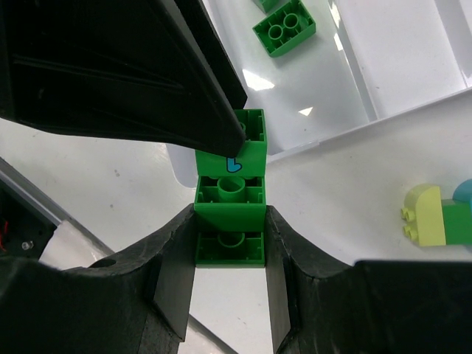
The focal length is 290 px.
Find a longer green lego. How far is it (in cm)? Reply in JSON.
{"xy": [230, 204], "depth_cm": 12.9}
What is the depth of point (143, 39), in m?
0.084
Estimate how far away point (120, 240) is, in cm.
34.4
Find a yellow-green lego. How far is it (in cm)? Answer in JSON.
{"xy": [422, 210], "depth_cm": 23.2}
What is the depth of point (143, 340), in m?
0.071
